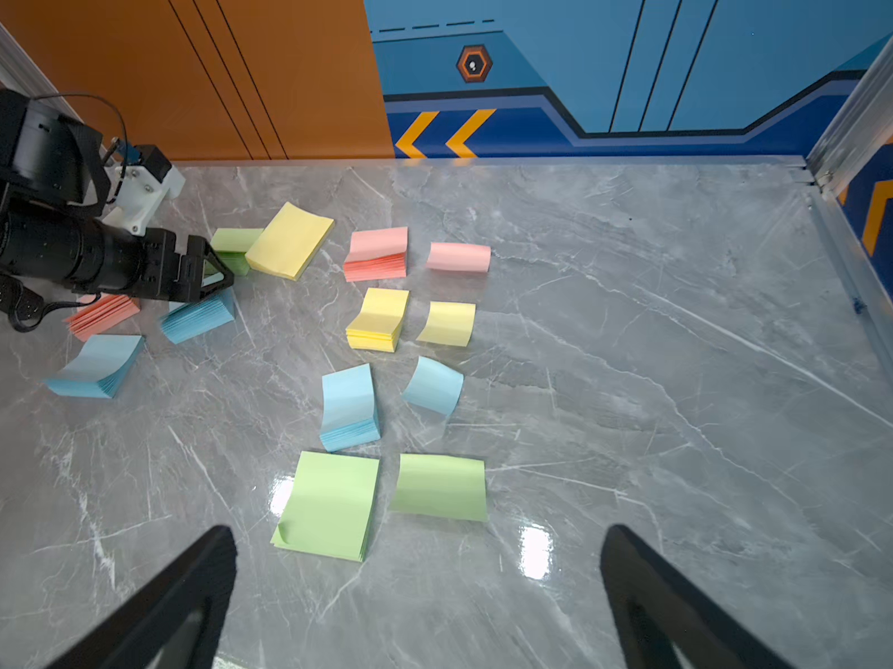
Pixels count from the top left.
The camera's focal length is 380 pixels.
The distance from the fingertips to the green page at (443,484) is 25 cm.
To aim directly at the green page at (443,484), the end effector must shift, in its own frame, down.
